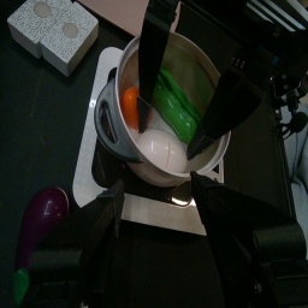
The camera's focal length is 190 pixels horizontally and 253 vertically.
Question: When you look at this photo, can you tell me which of the two, the point at (12, 219) or the point at (179, 265), is positioned farther away from the camera that took it?
Answer: point at (179, 265)

Question: I'd like the distance from the camera to the point at (261, 115). Use cm.
Answer: 30.2

Question: Please tell me the depth of the purple eggplant at (42, 223) as seen from the camera. Use cm.
Answer: 14.4

Question: Need depth of the point at (147, 217) from the camera. Use cm.
Answer: 18.4

Question: Would you say the point at (259, 137) sits under 20 cm away from the camera? Reply YES or NO.
Answer: NO

Question: The point at (121, 276) to the purple eggplant at (42, 223), how far? Use cm.
Answer: 8.0

Question: What depth does the camera see the point at (29, 238) at? Use cm.
Answer: 14.1

Question: What's the range from the camera to the point at (121, 276)? Use cm.
Answer: 17.8

